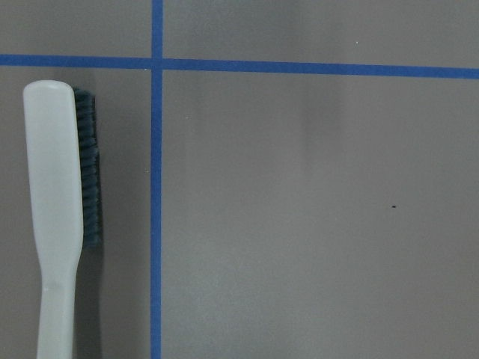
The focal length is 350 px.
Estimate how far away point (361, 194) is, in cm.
33.9
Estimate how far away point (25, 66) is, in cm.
31.4
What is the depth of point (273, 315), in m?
0.343
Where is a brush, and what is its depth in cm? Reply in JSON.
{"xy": [62, 149], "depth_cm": 27.0}
